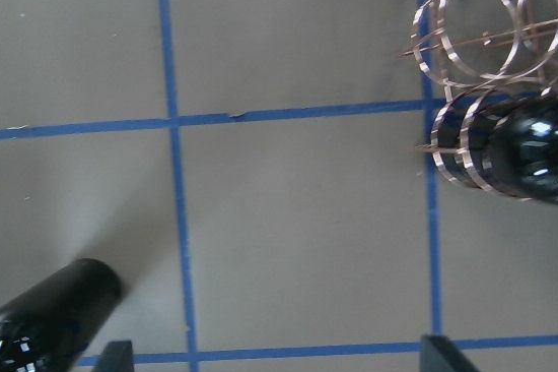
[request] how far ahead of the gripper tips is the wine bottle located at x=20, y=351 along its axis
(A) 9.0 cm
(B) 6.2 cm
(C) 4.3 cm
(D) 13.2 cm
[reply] (D) 13.2 cm
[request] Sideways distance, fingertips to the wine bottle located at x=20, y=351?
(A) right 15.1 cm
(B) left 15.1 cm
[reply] (B) left 15.1 cm
